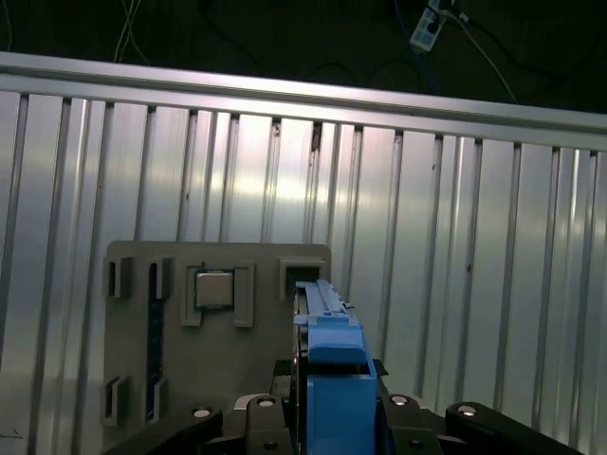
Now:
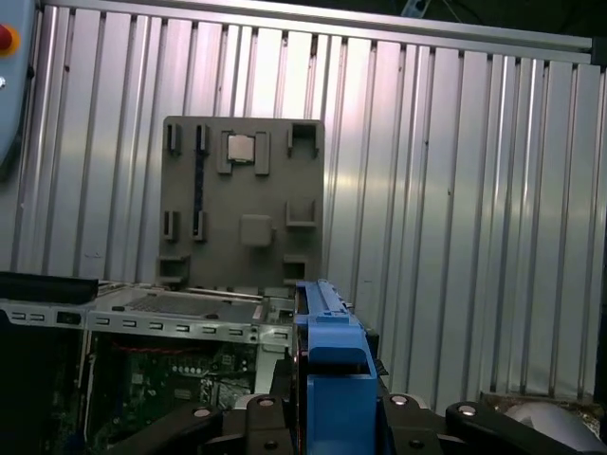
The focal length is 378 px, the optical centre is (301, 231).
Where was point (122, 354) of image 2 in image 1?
out of view
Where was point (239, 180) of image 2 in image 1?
[212, 333]
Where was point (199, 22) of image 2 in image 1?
[157, 106]
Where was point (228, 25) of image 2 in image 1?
[197, 110]
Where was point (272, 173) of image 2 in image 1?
[258, 323]
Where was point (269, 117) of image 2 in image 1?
[255, 239]
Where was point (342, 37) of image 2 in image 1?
[355, 125]
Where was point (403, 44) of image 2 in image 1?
[438, 134]
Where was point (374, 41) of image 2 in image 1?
[398, 130]
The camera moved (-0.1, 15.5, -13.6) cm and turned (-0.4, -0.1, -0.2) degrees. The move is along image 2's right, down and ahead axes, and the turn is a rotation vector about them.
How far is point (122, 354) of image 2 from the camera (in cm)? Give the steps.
In image 1: out of view, so can't triangulate
Depth ≈ 45.2 cm
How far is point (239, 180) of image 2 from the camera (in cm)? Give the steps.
In image 1: (212, 333)
Lens distortion: small
Without the rotation = (212, 333) rotated by (0.4, 0.1, 0.2) degrees = (213, 330)
Disparity in y = 330 - 180 = 150 px
Pixels from centre = 330 - 231 = 99 px
Depth = (focal length * move down - pixels from centre * move ahead) / disparity = (378 * 15.5 - 99 * (-13.6)) / 150 = (5859 - (-1346.4)) / 150 = 7205.4 / 150 = 48.0 cm
